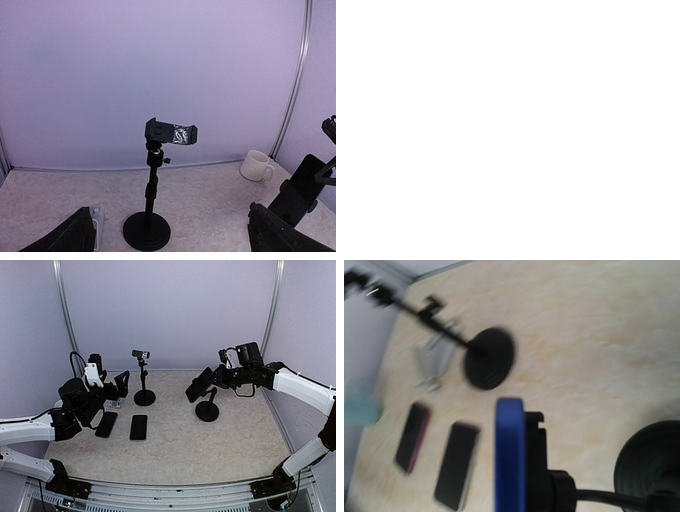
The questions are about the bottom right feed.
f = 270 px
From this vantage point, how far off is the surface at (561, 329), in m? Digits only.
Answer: 0.387
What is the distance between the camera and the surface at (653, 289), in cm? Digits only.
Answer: 31.4
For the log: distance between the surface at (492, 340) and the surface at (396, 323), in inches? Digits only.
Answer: 17.6
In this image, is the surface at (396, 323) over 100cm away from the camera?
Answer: no
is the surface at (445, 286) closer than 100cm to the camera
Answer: yes
